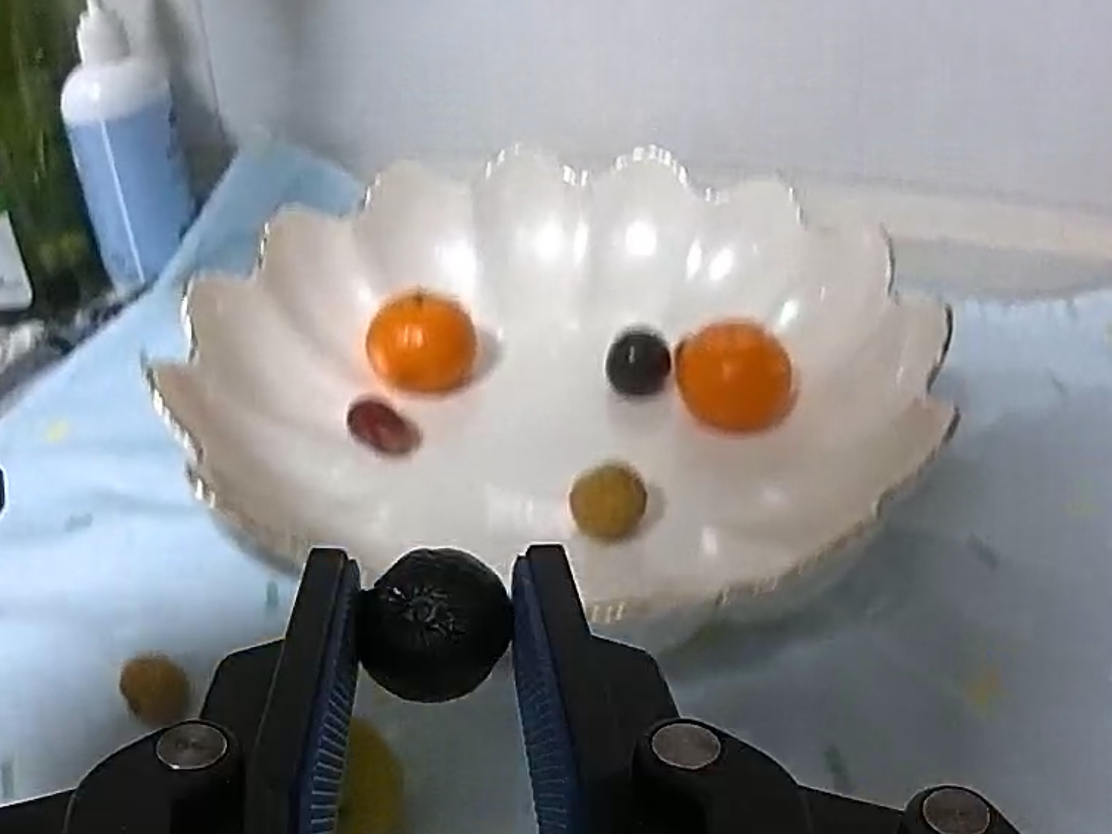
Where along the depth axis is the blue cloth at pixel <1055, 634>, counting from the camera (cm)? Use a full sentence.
The blue cloth at pixel <1055, 634> is at a depth of 23.9 cm.

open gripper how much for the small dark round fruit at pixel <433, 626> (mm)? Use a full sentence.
The span of the small dark round fruit at pixel <433, 626> from edge to edge is 22 mm.

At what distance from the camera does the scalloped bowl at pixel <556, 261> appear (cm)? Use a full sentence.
The range from the camera to the scalloped bowl at pixel <556, 261> is 42.8 cm.

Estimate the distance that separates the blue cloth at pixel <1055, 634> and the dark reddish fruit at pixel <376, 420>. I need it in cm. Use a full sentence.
From the blue cloth at pixel <1055, 634> to the dark reddish fruit at pixel <376, 420> it is 26.4 cm.

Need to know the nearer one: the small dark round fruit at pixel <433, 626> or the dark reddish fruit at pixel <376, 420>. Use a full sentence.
Looking at the small dark round fruit at pixel <433, 626> and the dark reddish fruit at pixel <376, 420>, the camera sits closer to the small dark round fruit.

